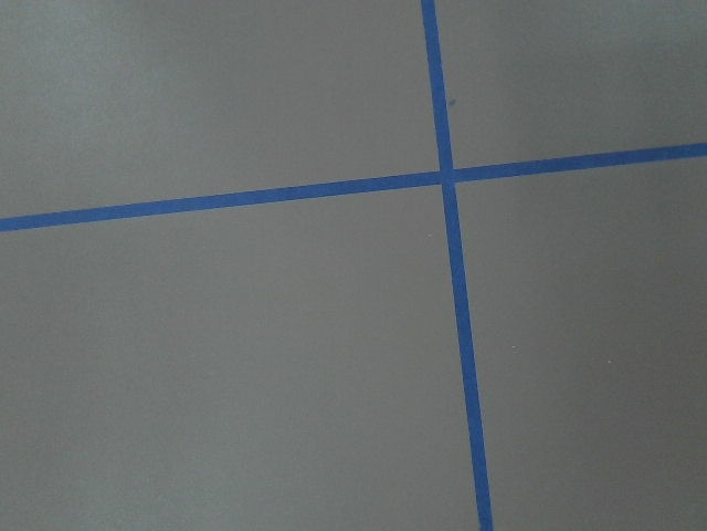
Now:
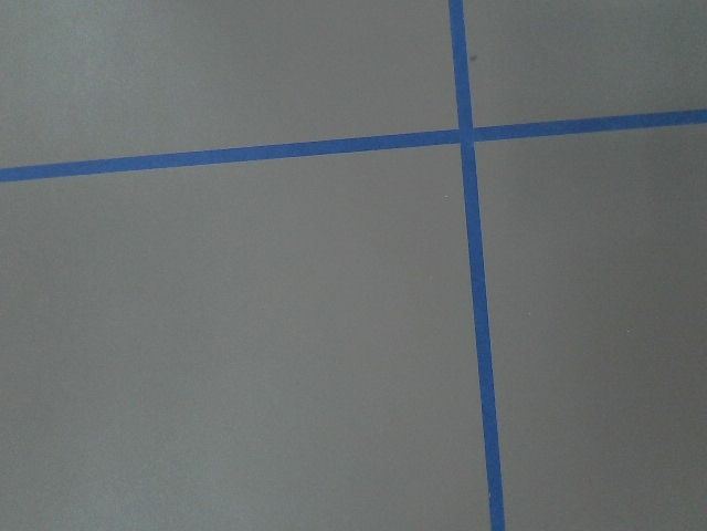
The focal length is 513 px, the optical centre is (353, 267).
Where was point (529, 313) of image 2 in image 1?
[514, 347]
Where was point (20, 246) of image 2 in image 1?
[20, 293]
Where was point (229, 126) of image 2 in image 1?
[219, 173]
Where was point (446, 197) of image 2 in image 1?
[430, 236]
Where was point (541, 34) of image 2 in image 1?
[516, 79]
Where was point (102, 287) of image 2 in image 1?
[99, 331]
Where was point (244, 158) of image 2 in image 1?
[235, 204]
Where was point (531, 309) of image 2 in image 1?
[516, 343]
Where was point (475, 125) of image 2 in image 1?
[455, 167]
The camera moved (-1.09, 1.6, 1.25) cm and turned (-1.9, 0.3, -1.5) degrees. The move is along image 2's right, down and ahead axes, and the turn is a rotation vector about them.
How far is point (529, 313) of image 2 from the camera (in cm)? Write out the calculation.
In image 1: (514, 347)
Lens distortion: small
Without the rotation = (514, 347) rotated by (1.9, -0.3, 1.5) degrees = (508, 334)
Parallax in x = 508 - 529 = -21 px
Pixels from centre = 508 - 353 = 155 px
Depth = (focal length × move right - pixels from centre × move ahead) / parallax = (513 × (-1.09) - 155 × 1.25) / (-21) = (-559.17 - 193.75) / (-21) = -752.92 / (-21) = 35.9 cm
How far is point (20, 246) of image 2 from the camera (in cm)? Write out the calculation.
In image 1: (20, 293)
Lens distortion: small
Without the rotation = (20, 293) rotated by (1.9, -0.3, 1.5) degrees = (16, 267)
Parallax in y = 267 - 246 = 21 px
Pixels from centre = 267 - 267 = 0 px
Depth = (focal length × move down - pixels from centre × move ahead) / parallax = (513 × 1.6 - 0 × 1.25) / 21 = (820.8 - 0) / 21 = 820.8 / 21 = 39.1 cm
